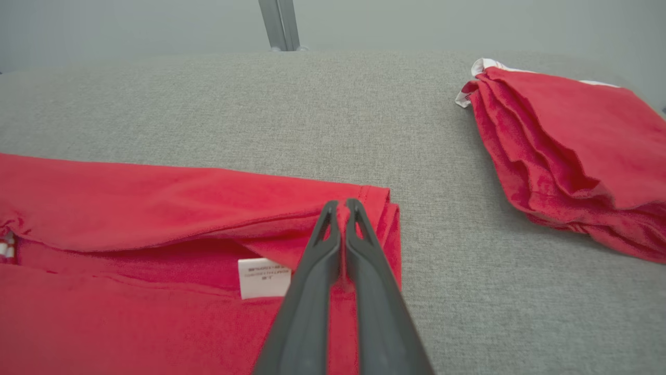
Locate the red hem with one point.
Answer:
(387,223)

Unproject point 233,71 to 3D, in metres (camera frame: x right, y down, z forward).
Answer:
(-0.119, -0.138, 0.311)

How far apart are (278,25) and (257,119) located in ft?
1.533

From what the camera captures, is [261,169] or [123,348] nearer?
[123,348]

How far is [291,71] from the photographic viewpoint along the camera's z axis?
0.302m

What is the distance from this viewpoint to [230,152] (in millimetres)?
219

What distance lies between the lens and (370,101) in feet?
0.827

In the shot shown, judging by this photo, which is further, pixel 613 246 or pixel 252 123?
pixel 252 123

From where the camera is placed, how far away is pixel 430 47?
57.4 centimetres

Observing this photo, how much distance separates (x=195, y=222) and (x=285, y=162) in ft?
0.264

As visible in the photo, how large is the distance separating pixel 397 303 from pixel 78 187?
0.248 metres

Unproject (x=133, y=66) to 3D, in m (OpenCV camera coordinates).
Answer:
(-0.275, -0.165, 0.347)

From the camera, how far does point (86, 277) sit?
153 millimetres

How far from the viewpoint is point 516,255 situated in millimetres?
156

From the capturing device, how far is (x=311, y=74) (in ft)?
0.965

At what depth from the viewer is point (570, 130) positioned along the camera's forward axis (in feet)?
0.516

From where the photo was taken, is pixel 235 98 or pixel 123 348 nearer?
pixel 123 348

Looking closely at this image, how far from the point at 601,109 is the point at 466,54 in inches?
6.69
